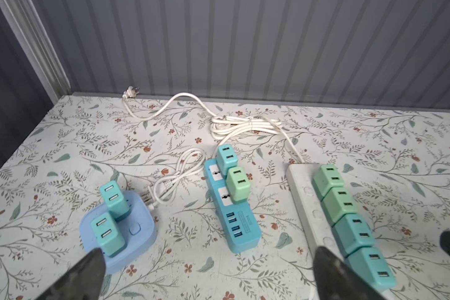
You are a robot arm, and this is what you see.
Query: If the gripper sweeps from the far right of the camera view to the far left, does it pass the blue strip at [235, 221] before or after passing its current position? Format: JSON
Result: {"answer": "before"}
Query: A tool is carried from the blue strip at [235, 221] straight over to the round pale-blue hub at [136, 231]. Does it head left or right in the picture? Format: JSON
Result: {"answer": "left"}
